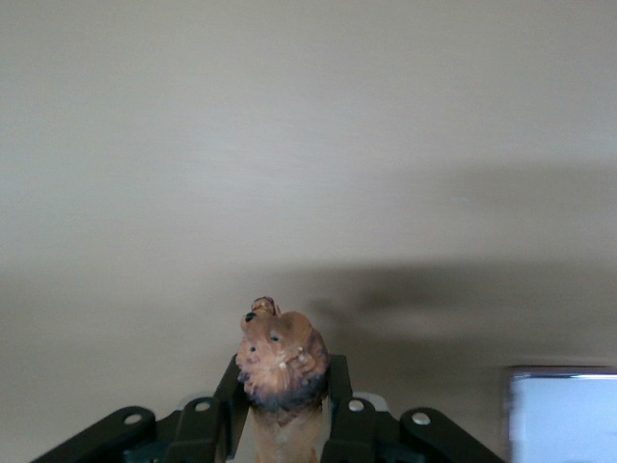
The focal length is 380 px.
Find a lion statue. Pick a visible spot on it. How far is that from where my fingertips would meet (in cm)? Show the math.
Where the fingertips would meet: pixel (288, 377), depth ≈ 16.4 cm
Lion statue: pixel (282, 353), depth ≈ 12.4 cm
Ahead = object depth - fingertip depth = 12.4 - 16.4 = -4.0 cm
Right of the fingertips ≈ 0.1 cm
Down from the fingertips ≈ -2.3 cm
Total distance = √(ahead² + right² + down²) = √((-4.0)² + 0.1² + (-2.3)²) = 4.6 cm
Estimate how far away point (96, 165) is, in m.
0.259
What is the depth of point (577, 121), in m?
0.241
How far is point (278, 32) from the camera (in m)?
0.247
